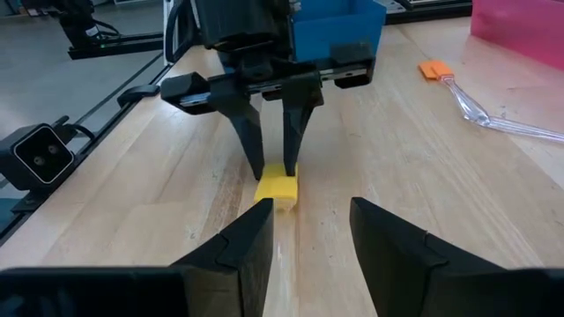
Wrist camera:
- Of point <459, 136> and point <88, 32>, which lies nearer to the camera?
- Point <459, 136>.
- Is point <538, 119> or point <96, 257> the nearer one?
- Point <96, 257>.
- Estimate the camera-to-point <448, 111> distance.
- Roughly 11.4 inches.
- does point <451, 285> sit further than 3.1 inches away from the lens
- Nope.
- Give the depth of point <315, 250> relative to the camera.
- Roughly 7.3 inches.
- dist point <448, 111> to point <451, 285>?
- Roughly 11.2 inches.
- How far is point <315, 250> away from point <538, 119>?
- Roughly 9.7 inches.
